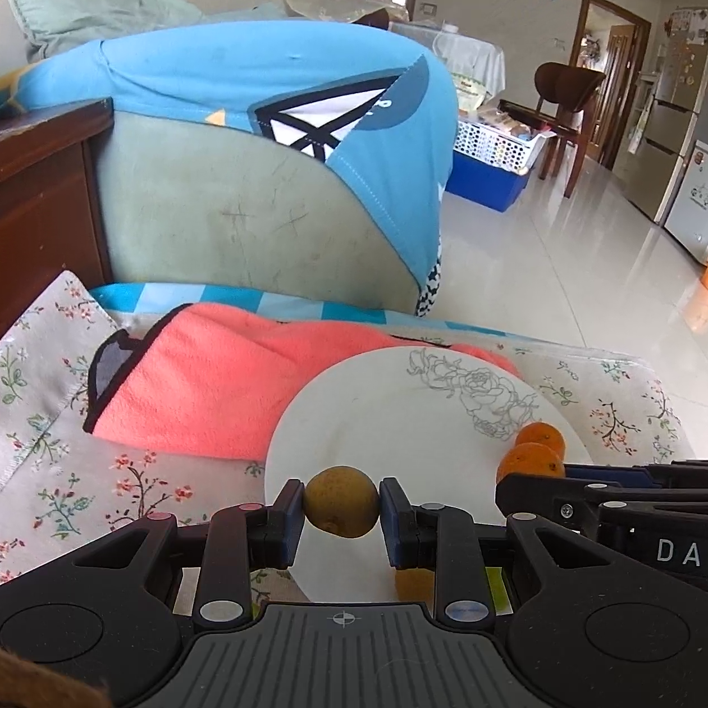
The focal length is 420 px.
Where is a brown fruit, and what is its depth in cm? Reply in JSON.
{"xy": [339, 497], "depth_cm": 13.4}
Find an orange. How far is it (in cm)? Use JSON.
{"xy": [539, 432], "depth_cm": 23.4}
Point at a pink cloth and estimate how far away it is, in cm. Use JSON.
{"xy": [211, 388], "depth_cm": 24.0}
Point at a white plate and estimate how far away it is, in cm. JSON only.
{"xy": [433, 419], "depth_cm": 26.3}
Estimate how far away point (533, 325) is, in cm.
98.0
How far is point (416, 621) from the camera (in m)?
0.06
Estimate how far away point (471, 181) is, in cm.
152.9
